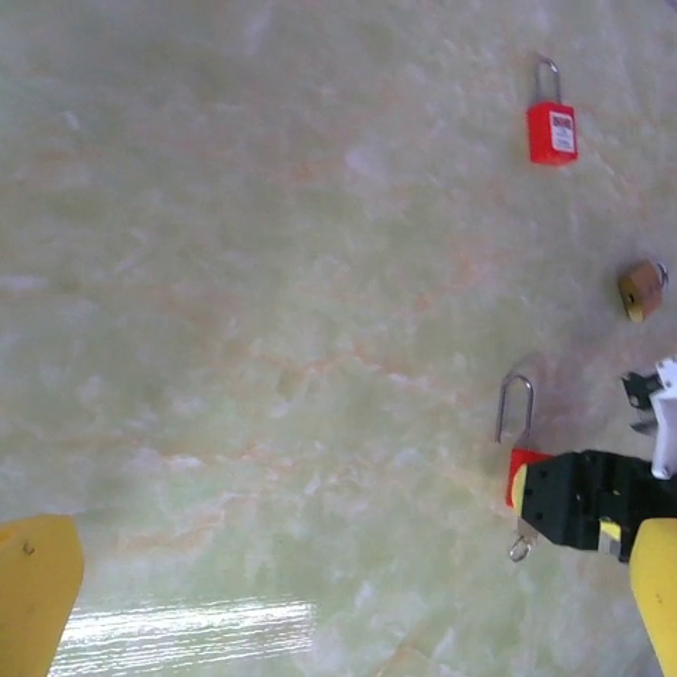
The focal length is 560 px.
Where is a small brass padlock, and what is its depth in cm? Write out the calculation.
Position in the image: (641, 289)
Endpoints: (643, 261), (643, 320)
Size in pixels = 320 - 261 = 59 px
True size ≈ 5.6 cm
Distance from the camera = focal length * true size / size in pixels = 560 * 5.6 / 59 = 53.2 cm
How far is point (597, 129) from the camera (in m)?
0.517
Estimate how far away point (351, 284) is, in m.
0.366
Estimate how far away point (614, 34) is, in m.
0.536
